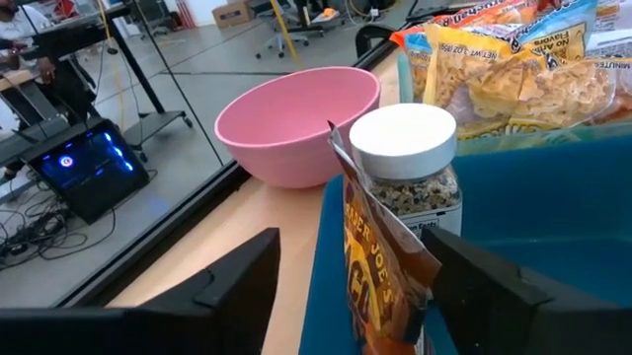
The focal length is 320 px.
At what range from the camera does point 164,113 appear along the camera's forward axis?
282.7 cm

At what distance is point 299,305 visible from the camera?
0.205 m

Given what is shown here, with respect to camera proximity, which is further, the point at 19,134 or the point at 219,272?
the point at 19,134

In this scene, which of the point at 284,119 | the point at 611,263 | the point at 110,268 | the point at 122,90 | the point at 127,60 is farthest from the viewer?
the point at 122,90

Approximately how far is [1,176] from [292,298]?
301.5 cm

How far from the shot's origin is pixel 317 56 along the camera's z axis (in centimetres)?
347.0

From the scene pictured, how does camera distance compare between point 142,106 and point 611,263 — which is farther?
point 142,106

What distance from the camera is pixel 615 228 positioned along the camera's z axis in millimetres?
175

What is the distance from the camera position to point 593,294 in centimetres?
16.3

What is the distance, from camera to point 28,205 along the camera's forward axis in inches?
89.44

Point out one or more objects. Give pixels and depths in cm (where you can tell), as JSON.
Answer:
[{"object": "white-lidded jar", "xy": [405, 163], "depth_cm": 12.0}, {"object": "brown snack bag", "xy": [380, 266]}]

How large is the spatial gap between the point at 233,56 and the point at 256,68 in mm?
911

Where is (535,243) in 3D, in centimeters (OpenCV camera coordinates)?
(13.0, 3.7, 19.0)

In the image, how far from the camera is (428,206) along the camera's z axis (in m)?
0.131

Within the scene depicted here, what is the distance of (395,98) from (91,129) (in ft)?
6.914

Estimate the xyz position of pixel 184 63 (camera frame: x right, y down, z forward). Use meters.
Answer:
(-2.010, -1.754, 4.752)

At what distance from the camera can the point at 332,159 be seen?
0.245 m

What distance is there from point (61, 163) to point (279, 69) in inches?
87.42
